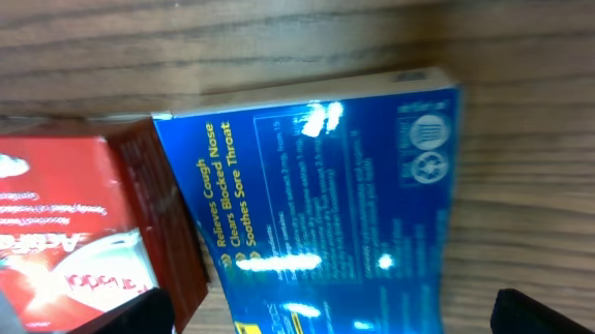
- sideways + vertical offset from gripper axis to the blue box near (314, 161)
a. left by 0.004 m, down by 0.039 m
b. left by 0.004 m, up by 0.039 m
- b
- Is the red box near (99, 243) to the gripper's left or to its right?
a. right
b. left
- b
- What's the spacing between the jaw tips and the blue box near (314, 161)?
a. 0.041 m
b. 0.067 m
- a
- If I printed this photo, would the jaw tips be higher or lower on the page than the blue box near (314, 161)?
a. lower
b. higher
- a
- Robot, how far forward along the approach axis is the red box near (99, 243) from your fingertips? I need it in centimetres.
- 2.5 cm
